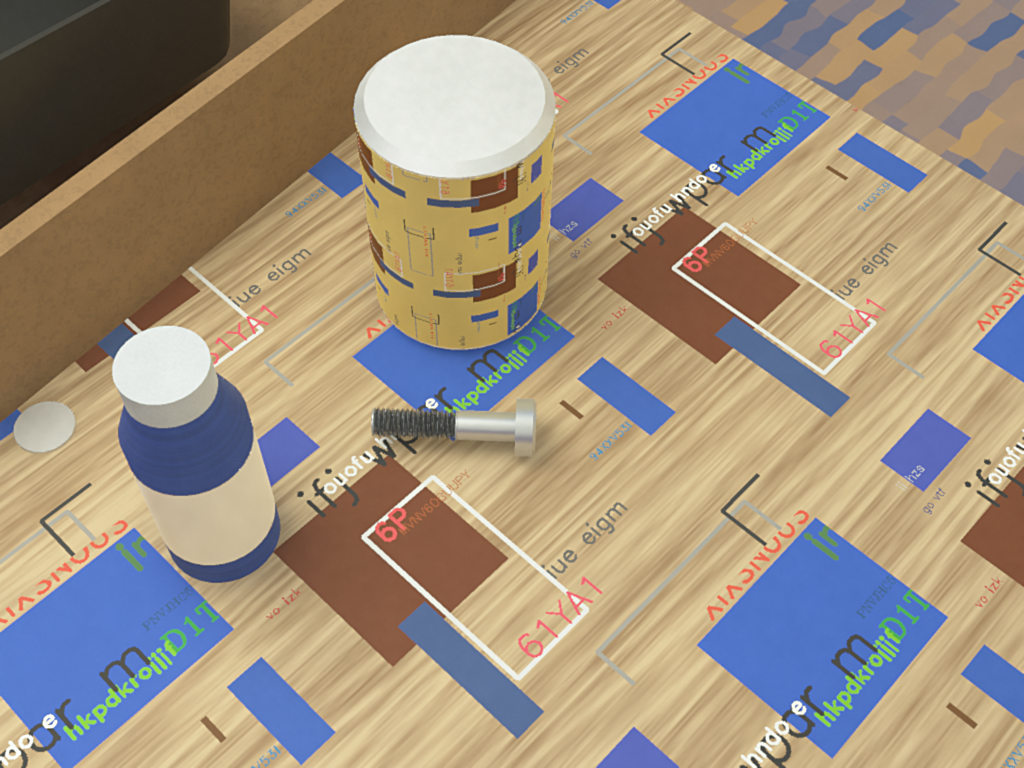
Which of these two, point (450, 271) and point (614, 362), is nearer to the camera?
point (450, 271)

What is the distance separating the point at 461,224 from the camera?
0.46 meters

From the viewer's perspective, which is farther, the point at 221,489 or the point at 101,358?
the point at 101,358

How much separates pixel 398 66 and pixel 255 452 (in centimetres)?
15.3

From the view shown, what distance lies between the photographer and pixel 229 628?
1.512 ft

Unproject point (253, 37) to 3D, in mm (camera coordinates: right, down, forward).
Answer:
(-130, -174, 638)

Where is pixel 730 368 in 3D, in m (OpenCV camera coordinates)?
(0.091, -0.006, 0.529)

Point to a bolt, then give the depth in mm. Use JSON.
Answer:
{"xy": [463, 425], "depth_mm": 492}

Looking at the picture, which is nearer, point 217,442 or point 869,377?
point 217,442

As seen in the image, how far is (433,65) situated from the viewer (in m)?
0.47

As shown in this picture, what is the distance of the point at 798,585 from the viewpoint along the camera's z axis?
1.551ft

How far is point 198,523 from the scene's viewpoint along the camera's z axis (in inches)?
17.04

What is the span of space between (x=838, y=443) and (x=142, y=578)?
0.28 meters

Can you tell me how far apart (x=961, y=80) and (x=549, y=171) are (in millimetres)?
1221

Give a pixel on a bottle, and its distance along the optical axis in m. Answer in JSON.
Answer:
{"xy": [194, 456], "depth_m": 0.405}

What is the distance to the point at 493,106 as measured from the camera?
459 mm

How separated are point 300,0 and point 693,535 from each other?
355 mm

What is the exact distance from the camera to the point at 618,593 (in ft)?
1.54

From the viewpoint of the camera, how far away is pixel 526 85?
0.47 meters
